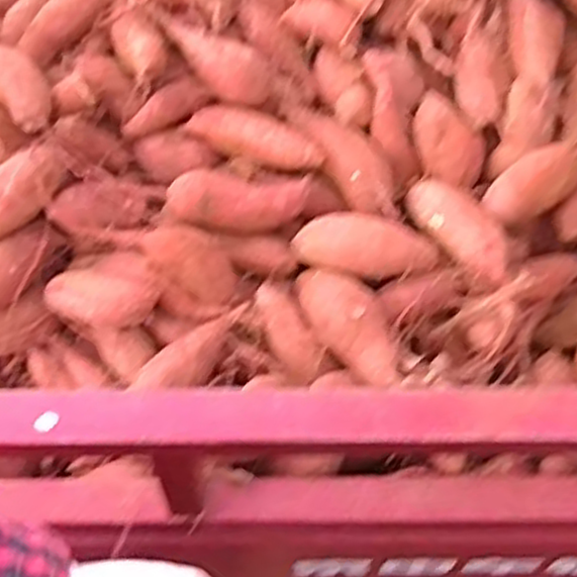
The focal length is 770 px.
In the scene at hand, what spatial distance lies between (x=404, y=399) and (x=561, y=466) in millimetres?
212

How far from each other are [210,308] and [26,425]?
223 mm

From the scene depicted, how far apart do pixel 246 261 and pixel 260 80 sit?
6.90 inches

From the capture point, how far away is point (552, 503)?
2.060 ft

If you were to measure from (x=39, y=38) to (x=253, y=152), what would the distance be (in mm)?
235

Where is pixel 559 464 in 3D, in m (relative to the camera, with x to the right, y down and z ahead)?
(0.225, 0.146, 0.645)

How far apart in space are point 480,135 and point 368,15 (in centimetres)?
16.0

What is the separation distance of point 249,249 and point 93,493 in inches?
9.71

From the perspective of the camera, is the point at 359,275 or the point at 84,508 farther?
the point at 359,275

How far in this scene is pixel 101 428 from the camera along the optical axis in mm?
502

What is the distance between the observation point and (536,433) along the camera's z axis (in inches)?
19.79

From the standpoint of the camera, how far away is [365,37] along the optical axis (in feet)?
2.575

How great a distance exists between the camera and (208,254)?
66.4cm

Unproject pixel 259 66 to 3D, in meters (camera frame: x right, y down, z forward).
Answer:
(-0.027, -0.207, 0.722)

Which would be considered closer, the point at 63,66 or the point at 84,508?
the point at 84,508

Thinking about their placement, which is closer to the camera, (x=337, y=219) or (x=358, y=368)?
(x=358, y=368)

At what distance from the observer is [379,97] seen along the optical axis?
733mm

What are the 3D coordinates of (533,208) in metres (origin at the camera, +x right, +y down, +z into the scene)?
(0.221, -0.072, 0.702)

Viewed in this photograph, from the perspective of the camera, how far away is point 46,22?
734 mm

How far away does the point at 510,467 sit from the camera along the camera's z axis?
0.660 meters

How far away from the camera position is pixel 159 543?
1.994 ft
